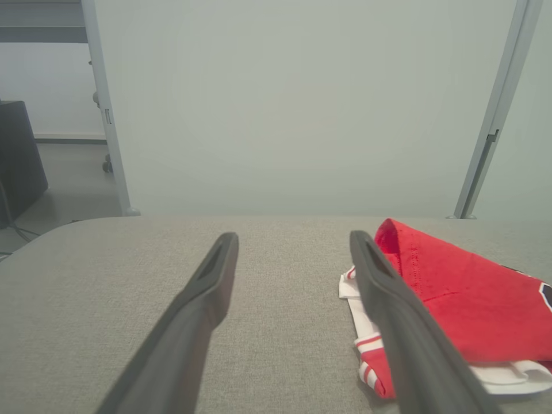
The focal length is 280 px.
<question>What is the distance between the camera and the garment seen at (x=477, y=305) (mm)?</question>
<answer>about 232 mm</answer>
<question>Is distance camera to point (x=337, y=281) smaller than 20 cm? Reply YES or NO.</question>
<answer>NO</answer>
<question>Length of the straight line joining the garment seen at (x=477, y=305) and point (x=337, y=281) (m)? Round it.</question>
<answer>about 0.14 m</answer>
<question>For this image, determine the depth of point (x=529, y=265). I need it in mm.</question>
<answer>about 344 mm</answer>
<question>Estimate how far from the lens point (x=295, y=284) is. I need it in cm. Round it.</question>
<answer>about 31 cm</answer>
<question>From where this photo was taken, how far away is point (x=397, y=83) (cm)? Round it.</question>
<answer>about 67 cm</answer>
